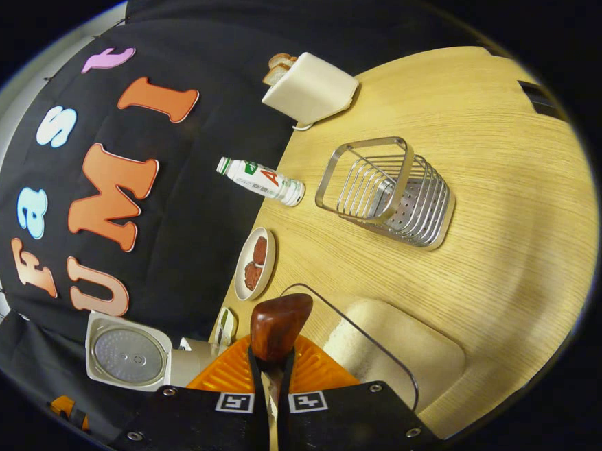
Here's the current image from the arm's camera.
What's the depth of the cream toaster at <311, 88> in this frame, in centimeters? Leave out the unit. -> 36.6
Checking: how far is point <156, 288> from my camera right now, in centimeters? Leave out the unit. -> 68.8
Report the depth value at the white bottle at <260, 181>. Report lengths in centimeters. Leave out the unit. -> 42.7
